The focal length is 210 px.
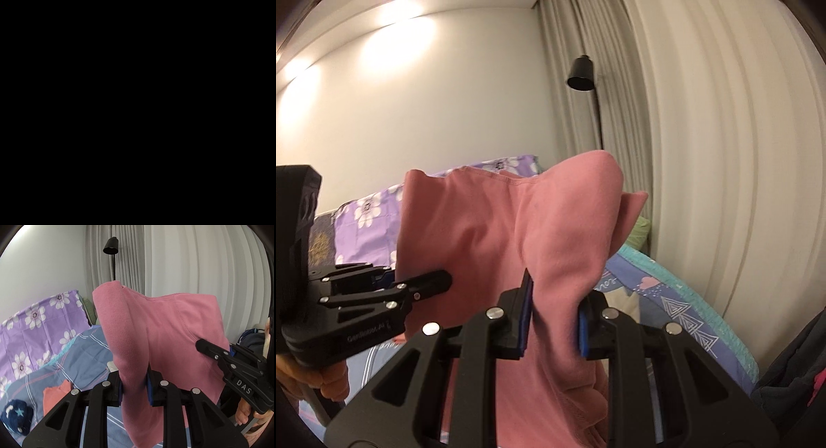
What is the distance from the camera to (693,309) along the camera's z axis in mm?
393

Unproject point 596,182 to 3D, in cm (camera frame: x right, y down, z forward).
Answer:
(2.2, -1.8, 10.2)

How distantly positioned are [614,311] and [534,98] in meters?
1.658

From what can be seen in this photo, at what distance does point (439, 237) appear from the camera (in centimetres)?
16.1

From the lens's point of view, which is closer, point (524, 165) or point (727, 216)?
point (727, 216)

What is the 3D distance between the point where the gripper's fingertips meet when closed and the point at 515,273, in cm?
3.2

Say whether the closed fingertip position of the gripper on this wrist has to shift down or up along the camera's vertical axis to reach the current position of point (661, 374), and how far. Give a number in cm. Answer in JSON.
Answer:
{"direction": "down", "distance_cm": 2.0}

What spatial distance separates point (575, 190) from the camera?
105 millimetres

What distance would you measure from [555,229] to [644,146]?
86.5 centimetres

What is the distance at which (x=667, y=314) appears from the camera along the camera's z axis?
38.6 centimetres

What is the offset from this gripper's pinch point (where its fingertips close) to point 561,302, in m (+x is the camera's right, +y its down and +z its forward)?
(0.003, 0.001, -0.039)

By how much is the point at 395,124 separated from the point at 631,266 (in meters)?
1.560

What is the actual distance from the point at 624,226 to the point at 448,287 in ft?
0.454

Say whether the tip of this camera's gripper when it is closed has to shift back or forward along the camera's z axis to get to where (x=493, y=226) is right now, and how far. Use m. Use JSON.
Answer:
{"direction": "forward", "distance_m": 0.045}

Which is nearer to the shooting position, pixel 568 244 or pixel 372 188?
pixel 568 244

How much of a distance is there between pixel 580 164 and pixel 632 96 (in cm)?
89.2

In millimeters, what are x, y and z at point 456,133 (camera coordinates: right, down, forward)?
(-624, -559, 1229)

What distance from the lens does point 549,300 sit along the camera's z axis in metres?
0.094

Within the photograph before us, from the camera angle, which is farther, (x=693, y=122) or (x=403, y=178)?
(x=403, y=178)

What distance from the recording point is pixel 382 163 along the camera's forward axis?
1025mm

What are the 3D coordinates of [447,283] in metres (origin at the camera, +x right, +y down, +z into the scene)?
(-0.083, 0.052, 0.151)

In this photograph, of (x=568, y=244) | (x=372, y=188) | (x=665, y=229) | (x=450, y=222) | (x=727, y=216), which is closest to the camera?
(x=568, y=244)

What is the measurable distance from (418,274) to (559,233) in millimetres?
132

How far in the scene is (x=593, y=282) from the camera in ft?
0.302

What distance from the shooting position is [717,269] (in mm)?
554

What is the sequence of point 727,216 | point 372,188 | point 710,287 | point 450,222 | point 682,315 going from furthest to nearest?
point 372,188, point 710,287, point 727,216, point 682,315, point 450,222

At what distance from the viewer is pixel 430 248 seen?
6.15 inches
